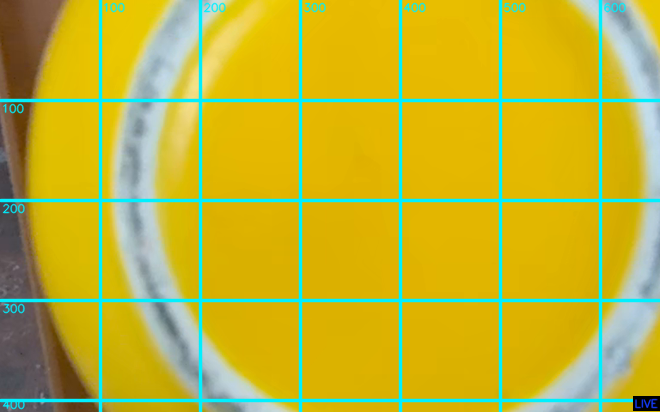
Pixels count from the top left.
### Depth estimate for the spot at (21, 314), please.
15.9 centimetres from the camera.

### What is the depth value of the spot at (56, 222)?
Close to 6.1 centimetres.

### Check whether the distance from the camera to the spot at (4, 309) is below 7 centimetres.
nope

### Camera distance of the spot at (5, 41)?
It's roughly 14.1 centimetres from the lens.

